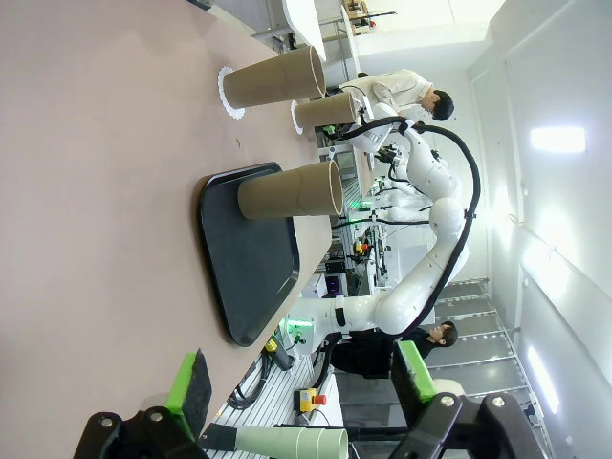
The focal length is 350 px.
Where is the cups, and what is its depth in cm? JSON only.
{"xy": [290, 188], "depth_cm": 51.4}
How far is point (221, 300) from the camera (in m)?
0.457
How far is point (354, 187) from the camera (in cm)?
285.2
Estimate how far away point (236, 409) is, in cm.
72.9
